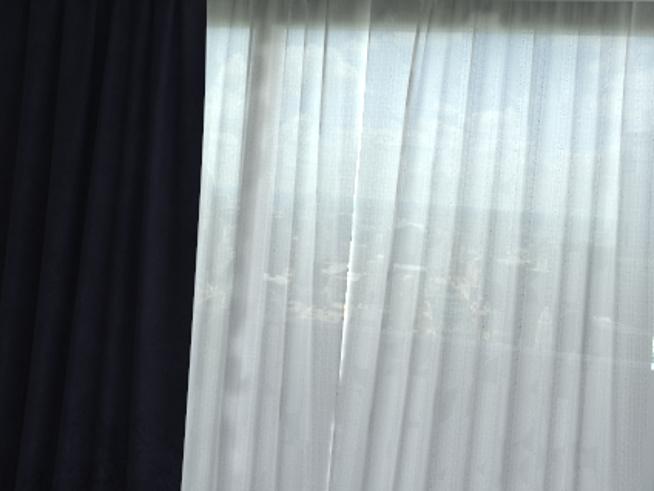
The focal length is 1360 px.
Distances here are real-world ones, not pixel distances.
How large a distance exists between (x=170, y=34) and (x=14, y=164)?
903 mm

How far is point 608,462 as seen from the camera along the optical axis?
4617 mm

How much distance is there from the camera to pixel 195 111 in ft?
17.1

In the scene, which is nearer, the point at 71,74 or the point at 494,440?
the point at 494,440

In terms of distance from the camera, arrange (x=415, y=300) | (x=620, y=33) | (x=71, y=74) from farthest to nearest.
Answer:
1. (x=71, y=74)
2. (x=415, y=300)
3. (x=620, y=33)

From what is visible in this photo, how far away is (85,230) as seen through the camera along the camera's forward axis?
5.34 m

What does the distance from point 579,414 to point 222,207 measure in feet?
5.12

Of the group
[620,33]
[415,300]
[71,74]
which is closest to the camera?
[620,33]

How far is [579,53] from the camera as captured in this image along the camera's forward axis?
4.65 metres

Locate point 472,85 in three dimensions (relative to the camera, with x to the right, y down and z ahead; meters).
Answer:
(0.51, -0.56, 4.78)

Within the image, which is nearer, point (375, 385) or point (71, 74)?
point (375, 385)

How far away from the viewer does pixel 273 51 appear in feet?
17.0

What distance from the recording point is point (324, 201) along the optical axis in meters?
5.04

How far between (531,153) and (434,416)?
0.98m

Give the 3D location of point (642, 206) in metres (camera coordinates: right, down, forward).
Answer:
(1.05, -0.13, 4.58)

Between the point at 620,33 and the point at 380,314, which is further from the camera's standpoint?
the point at 380,314

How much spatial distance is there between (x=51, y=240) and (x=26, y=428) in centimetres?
76

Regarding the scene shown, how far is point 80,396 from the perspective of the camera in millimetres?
5368

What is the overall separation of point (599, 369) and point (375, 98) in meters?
1.25

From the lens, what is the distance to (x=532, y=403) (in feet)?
15.5

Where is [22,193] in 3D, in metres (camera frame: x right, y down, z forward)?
(-1.24, -0.21, 5.47)

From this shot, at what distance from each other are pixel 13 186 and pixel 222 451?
143 cm

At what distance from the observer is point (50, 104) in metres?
5.51
